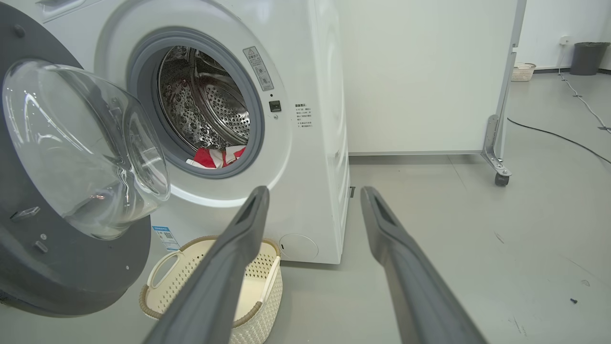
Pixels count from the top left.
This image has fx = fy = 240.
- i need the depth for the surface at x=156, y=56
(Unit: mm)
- around 503 mm
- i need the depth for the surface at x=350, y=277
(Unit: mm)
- around 666 mm
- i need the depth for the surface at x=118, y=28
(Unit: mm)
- around 467 mm
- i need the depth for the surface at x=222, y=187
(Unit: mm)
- around 620 mm
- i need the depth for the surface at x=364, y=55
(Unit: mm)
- around 910 mm
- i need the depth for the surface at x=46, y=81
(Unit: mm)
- around 289 mm
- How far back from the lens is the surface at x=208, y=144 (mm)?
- around 648 mm
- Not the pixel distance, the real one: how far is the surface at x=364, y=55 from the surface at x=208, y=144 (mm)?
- around 684 mm
